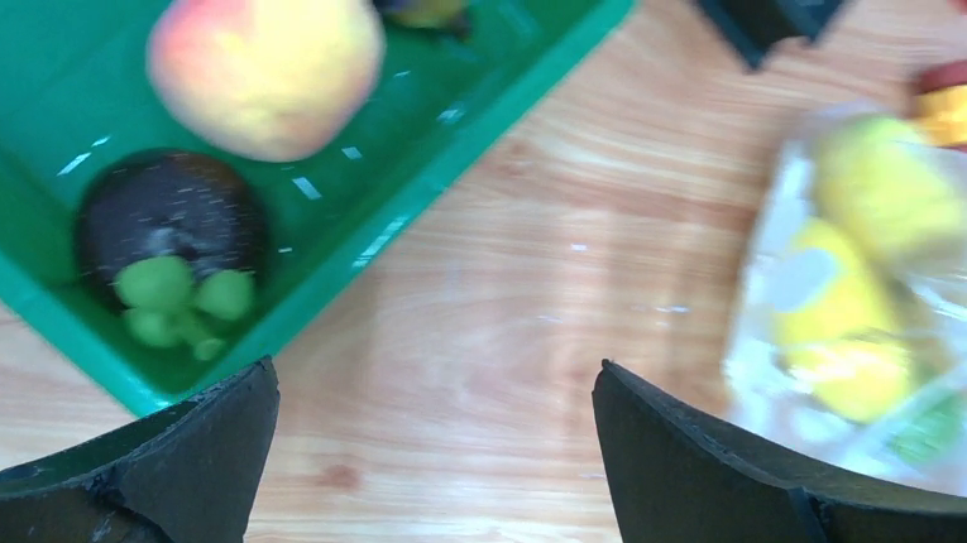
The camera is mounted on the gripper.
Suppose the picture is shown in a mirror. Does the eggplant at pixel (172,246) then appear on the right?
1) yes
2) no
1
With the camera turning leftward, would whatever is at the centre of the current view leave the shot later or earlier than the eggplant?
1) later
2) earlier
2
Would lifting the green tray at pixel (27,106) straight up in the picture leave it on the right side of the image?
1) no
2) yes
1
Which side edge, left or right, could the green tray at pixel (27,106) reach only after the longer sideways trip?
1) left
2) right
2
